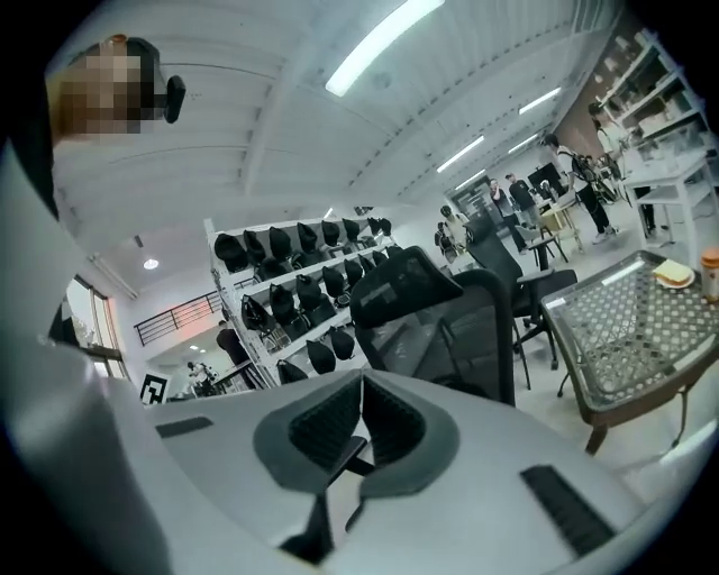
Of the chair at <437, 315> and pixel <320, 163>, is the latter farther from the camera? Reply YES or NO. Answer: YES.
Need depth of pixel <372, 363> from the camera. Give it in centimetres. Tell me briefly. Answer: Along the camera's viewing axis, pixel <372, 363> is 64.6 cm out.
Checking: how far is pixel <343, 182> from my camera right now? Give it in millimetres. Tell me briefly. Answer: From the lens, pixel <343, 182> is about 2790 mm away.
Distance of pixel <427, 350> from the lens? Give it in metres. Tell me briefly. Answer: From the viewpoint of this photo, pixel <427, 350> is 0.482 m away.
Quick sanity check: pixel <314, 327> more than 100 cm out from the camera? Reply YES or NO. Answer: YES.
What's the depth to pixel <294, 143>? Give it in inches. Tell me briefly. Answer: Pixel <294, 143> is at a depth of 60.4 in.
